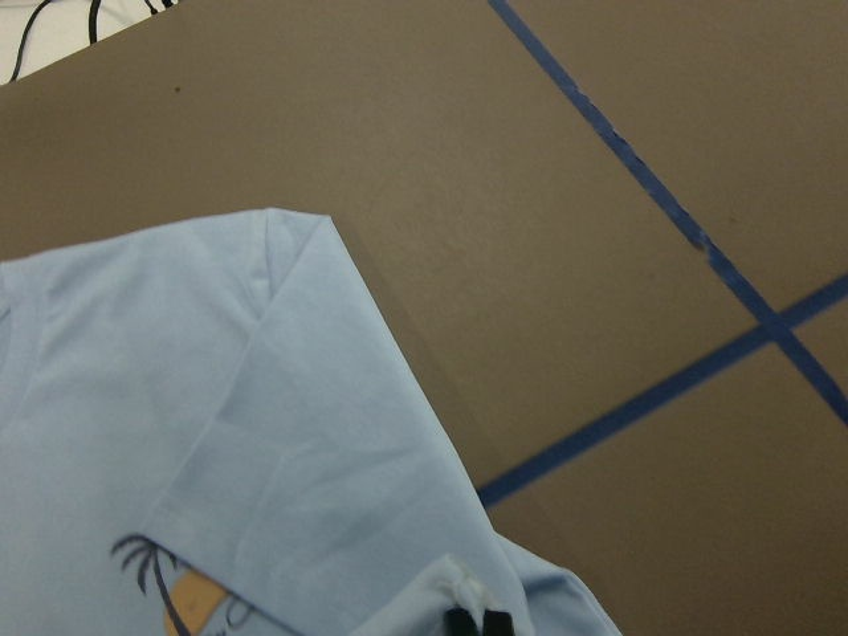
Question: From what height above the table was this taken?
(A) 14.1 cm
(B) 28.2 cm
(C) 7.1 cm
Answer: B

